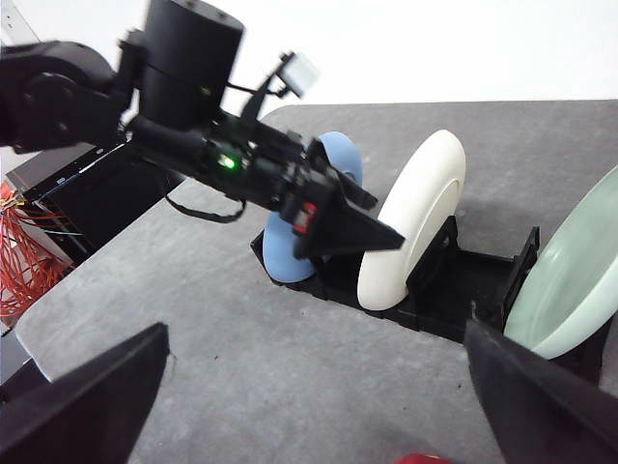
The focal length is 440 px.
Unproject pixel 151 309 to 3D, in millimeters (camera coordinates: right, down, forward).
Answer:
(-258, 123, 681)

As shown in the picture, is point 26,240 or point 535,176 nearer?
point 535,176

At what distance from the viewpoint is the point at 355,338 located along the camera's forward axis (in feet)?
1.63

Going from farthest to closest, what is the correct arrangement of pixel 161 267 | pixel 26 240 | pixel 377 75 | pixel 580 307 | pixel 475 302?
pixel 26 240 → pixel 377 75 → pixel 161 267 → pixel 475 302 → pixel 580 307

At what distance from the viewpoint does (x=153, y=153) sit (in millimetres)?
316

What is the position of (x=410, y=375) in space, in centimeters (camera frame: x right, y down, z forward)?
(9.4, 14.6, 44.2)

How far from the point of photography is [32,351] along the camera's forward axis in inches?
27.95

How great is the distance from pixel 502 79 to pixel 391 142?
209 mm

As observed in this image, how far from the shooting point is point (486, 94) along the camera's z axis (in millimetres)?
779

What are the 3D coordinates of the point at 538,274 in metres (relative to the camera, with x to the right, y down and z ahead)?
(0.224, 0.044, 0.445)

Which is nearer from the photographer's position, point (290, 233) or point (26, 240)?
point (290, 233)

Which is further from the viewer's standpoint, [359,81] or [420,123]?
[359,81]

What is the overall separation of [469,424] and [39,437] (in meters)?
0.39

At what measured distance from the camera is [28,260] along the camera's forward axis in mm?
1798

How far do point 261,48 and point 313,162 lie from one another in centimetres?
80.9

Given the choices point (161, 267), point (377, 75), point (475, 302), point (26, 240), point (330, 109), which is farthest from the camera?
point (26, 240)

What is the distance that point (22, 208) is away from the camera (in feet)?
5.57

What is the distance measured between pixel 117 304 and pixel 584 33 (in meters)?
0.82

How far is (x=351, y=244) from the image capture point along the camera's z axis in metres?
0.34

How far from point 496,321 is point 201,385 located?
0.34m

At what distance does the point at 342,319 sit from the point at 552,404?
1.472 feet

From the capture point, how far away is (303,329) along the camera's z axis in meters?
0.54

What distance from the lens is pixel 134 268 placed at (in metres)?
0.79
